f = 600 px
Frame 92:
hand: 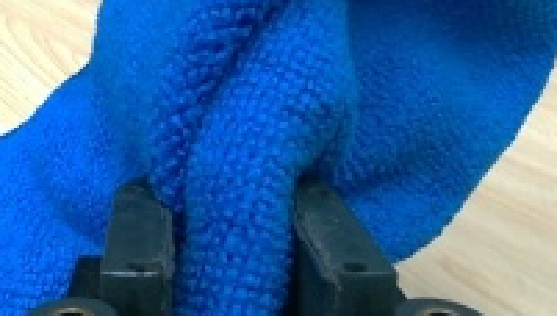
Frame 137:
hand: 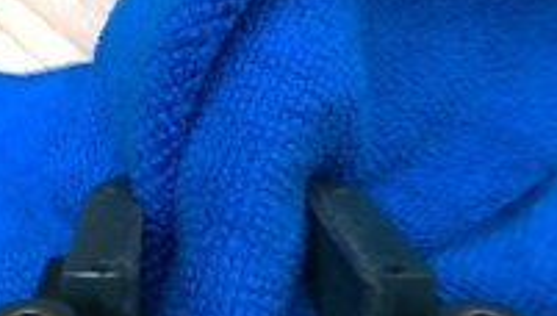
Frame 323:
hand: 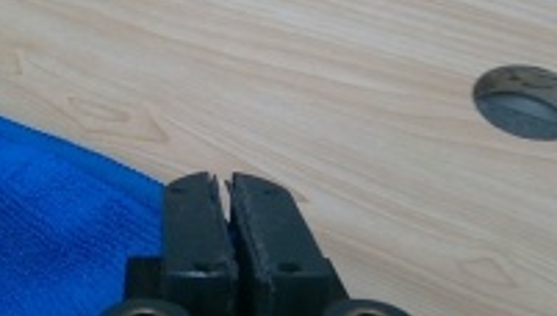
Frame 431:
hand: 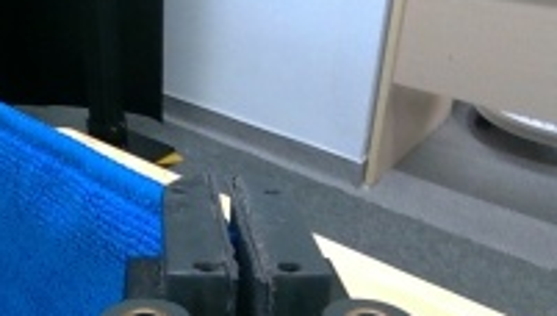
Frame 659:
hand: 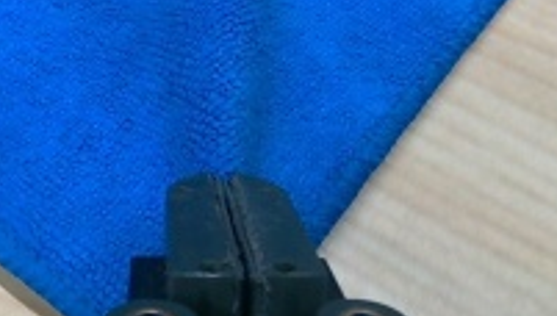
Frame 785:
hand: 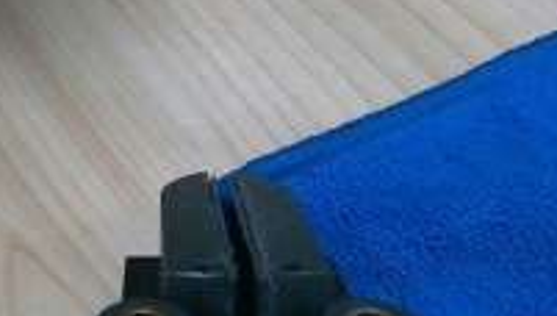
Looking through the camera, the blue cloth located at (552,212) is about 0.12 metres away.
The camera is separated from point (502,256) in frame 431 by 1.54 metres.
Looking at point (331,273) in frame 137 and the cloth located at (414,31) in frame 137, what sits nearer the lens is point (331,273) in frame 137.
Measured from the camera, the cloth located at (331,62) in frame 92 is 0.09 metres away.
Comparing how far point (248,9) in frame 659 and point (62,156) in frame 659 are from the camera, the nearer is point (62,156) in frame 659.
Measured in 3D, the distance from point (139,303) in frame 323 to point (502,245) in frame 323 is 0.21 metres.
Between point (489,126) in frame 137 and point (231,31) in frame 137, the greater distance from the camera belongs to point (489,126) in frame 137.
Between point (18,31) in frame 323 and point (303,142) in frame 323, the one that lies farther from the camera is point (18,31) in frame 323.
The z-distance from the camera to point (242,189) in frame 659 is 0.10 metres.
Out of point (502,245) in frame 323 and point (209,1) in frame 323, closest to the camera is point (502,245) in frame 323.
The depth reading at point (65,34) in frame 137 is 0.16 metres.
